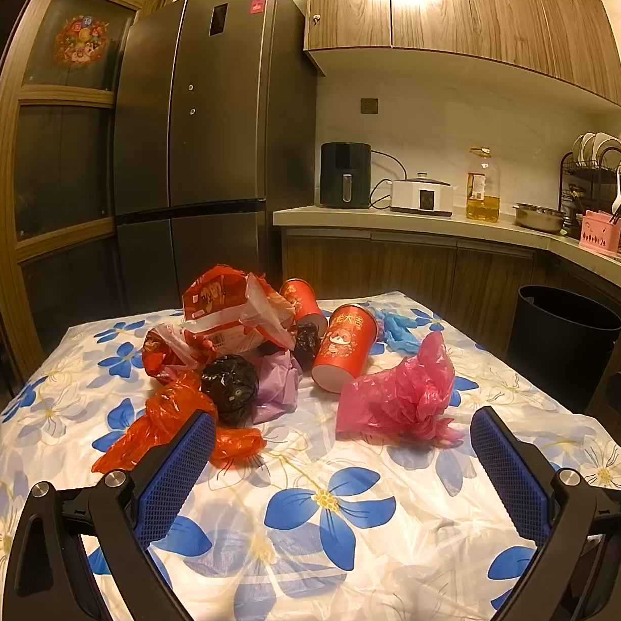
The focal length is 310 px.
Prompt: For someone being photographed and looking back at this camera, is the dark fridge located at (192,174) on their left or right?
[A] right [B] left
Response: A

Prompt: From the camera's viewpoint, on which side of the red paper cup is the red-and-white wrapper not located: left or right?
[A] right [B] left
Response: A

